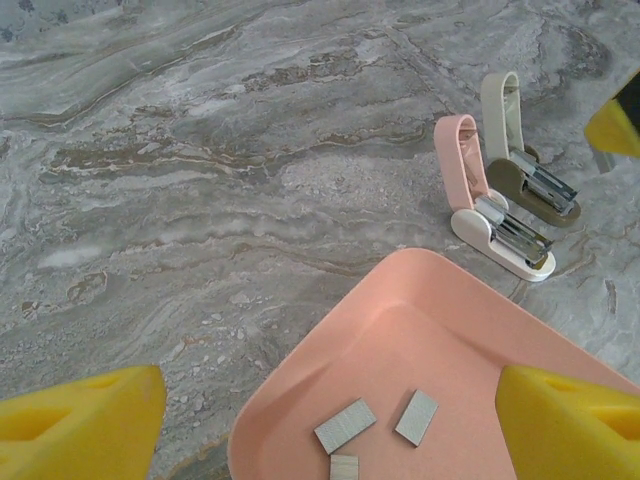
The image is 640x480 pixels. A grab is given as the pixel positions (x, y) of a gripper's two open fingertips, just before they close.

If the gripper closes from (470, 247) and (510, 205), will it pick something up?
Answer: Yes

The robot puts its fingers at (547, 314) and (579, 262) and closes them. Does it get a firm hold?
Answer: No

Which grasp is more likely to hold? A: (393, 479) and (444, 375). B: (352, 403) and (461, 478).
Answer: A

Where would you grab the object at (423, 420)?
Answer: [[399, 461], [428, 382]]

